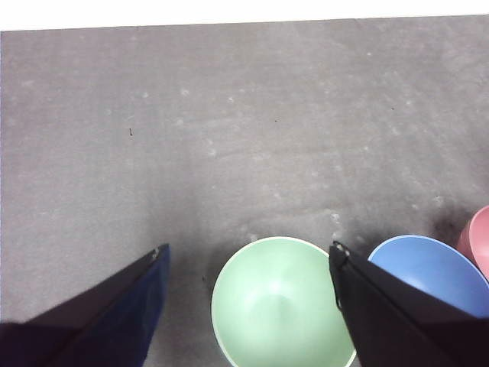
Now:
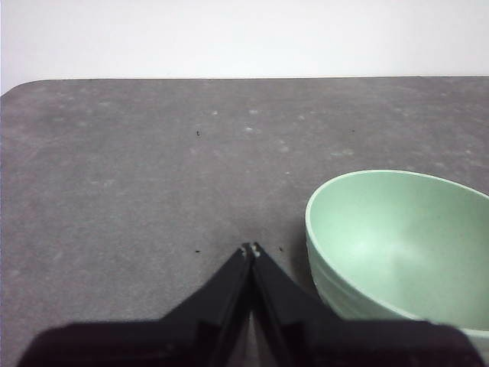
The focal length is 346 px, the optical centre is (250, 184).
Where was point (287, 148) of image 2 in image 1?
[214, 152]
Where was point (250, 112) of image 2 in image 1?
[181, 92]
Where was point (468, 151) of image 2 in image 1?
[366, 147]
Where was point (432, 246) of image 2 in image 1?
[303, 283]
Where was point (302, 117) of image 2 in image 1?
[231, 99]
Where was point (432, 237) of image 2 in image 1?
[303, 278]
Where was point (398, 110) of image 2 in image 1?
[321, 84]
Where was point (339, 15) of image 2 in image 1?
out of view
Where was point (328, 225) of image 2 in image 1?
[231, 284]
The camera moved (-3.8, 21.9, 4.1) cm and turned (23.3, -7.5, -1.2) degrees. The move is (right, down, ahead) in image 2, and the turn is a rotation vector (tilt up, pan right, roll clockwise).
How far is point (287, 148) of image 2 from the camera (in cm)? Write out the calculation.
Same point in image 1: (214, 152)
Lens distortion: small
With the camera's turn undone = (214, 152) rotated by (-23.3, 7.5, 1.2) degrees = (259, 296)
Disparity in y = 296 − 148 = 148 px
Pixels from centre = 296 − 184 = 112 px
Depth = (focal length × move down − pixels from centre × move ahead) ÷ disparity = (346 × 21.9 − 112 × 4.1) ÷ 148 = (7577.4 − 459.2) ÷ 148 = 7118.2 ÷ 148 = 48.1 cm
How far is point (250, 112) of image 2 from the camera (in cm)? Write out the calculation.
Same point in image 1: (181, 92)
Lens distortion: small
With the camera's turn undone = (181, 92) rotated by (-23.3, 7.5, 1.2) degrees = (229, 235)
Disparity in y = 235 − 112 = 123 px
Pixels from centre = 235 − 184 = 51 px
Depth = (focal length × move down − pixels from centre × move ahead) ÷ disparity = (346 × 21.9 − 51 × 4.1) ÷ 123 = (7577.4 − 209.1) ÷ 123 = 7368.3 ÷ 123 = 59.9 cm
